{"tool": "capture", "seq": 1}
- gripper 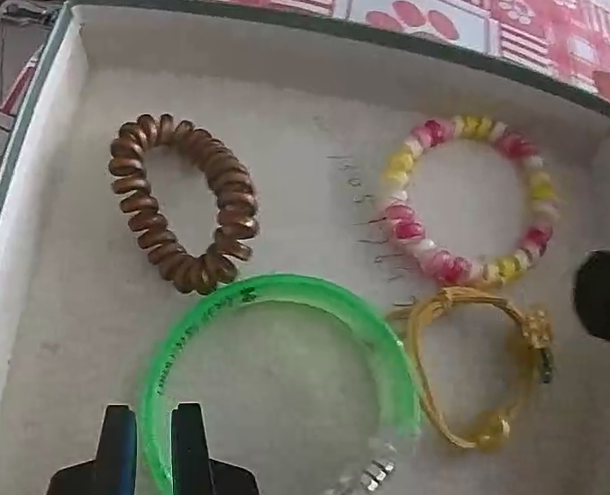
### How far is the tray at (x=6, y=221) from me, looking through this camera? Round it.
That's 13 cm.

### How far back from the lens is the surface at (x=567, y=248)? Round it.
19 cm, roughly.

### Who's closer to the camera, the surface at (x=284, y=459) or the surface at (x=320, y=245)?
The surface at (x=284, y=459) is closer to the camera.

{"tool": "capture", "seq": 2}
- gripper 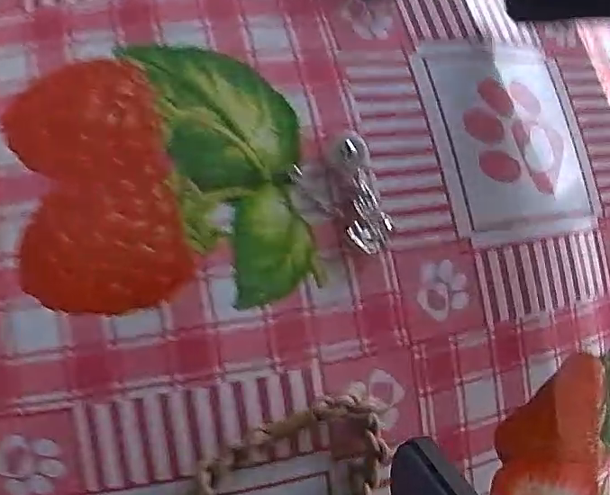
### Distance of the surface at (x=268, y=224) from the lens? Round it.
Estimated at 17 cm.

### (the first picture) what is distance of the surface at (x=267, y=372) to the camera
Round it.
The camera is 15 cm from the surface at (x=267, y=372).

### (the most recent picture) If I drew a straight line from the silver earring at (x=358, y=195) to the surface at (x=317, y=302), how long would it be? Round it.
It's about 4 cm.

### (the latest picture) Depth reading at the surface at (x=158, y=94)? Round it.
Around 17 cm.

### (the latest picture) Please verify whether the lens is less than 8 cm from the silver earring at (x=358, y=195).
No.

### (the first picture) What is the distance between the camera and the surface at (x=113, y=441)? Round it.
I'd estimate 9 cm.

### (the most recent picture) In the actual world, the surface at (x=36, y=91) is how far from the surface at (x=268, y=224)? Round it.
Roughly 8 cm.

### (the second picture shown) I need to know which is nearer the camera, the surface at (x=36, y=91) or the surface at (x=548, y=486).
The surface at (x=36, y=91) is closest.

